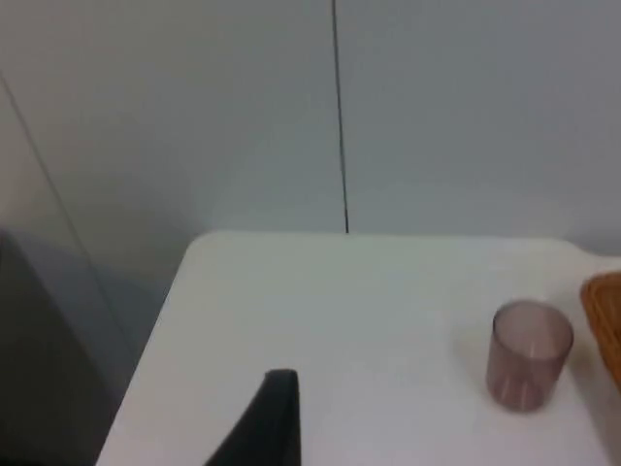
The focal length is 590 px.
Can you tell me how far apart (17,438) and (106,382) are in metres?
0.219

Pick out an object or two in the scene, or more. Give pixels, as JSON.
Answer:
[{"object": "cup", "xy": [527, 354]}]

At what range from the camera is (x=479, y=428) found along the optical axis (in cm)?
57.1

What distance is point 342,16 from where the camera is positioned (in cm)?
59.2

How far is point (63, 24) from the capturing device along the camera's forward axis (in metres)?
0.630

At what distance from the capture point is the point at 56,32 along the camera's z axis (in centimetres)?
63.7

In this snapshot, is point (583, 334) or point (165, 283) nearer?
point (583, 334)

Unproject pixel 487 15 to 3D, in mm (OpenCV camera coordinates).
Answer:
(166, -219, 574)

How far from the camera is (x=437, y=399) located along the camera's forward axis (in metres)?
0.598

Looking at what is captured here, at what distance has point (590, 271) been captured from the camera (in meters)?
0.710

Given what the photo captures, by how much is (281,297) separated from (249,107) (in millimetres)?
225

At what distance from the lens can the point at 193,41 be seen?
627 mm

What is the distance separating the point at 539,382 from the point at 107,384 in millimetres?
845

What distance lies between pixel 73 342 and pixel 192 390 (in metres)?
0.511

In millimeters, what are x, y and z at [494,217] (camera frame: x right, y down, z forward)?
(225, -32, 745)

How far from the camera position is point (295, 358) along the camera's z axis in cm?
64.6

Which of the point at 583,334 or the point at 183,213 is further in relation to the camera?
the point at 183,213
